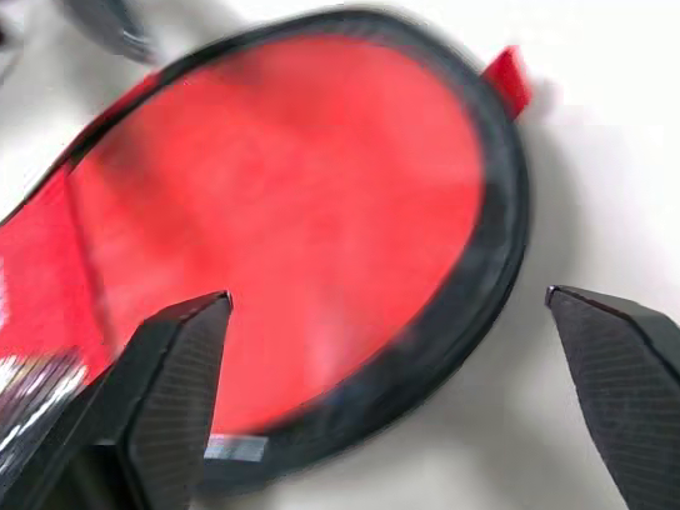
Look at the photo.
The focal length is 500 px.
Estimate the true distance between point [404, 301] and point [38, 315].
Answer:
Roughly 13.0 cm.
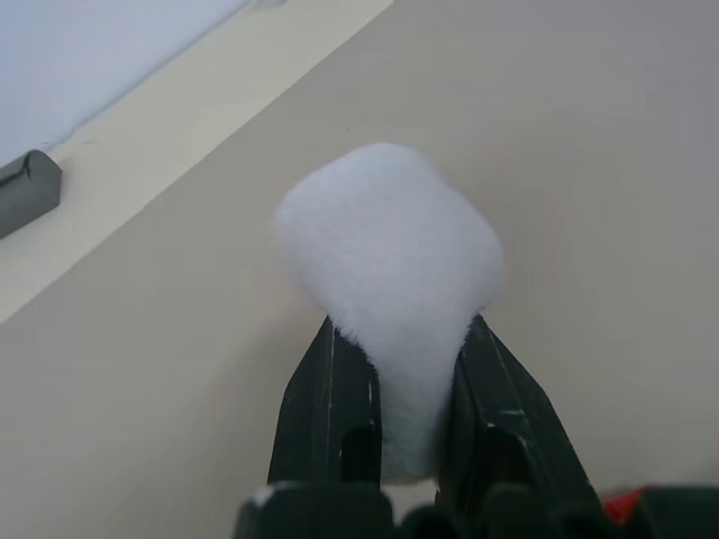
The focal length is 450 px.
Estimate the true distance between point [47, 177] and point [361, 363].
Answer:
Roughly 44.4 cm.
